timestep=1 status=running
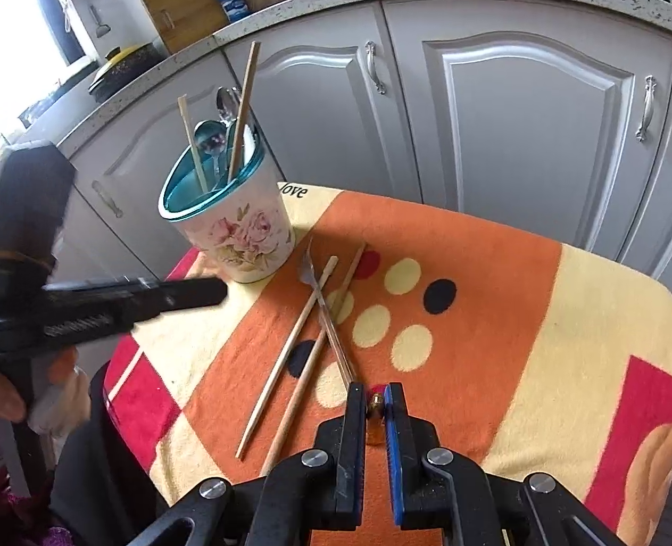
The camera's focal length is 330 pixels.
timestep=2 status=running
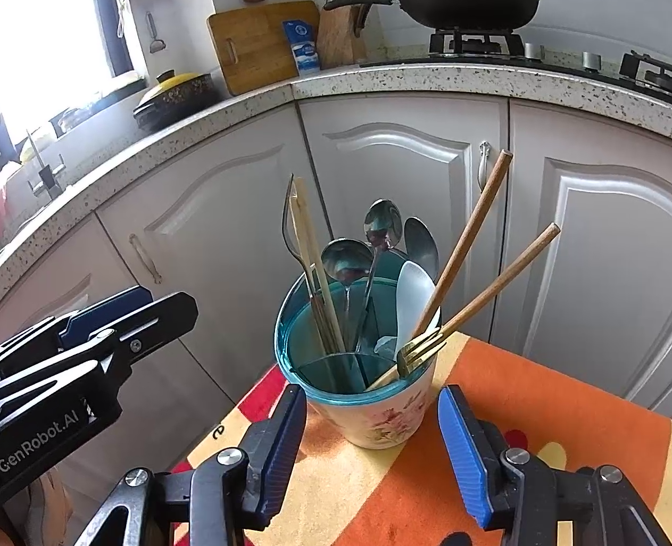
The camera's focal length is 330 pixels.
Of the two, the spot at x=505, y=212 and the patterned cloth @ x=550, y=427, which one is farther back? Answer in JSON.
{"answer": "spot at x=505, y=212"}
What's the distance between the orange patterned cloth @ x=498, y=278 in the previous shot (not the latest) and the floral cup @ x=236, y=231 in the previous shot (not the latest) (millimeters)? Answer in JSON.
{"answer_mm": 236}
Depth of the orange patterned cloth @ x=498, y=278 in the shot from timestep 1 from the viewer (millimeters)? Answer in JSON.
{"answer_mm": 260}
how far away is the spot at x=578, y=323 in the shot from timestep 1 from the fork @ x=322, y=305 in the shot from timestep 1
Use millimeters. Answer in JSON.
{"answer_mm": 223}
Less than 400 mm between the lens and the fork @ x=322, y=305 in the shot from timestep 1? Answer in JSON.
{"answer": true}
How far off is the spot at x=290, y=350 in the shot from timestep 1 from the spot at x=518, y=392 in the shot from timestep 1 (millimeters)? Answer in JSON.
{"answer_mm": 189}
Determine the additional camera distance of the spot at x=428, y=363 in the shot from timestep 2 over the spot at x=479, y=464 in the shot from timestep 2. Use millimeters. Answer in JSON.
{"answer_mm": 126}
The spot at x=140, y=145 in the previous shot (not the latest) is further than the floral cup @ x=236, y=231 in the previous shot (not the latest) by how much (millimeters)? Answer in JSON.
{"answer_mm": 309}
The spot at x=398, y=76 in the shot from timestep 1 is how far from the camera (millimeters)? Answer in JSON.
{"answer_mm": 502}
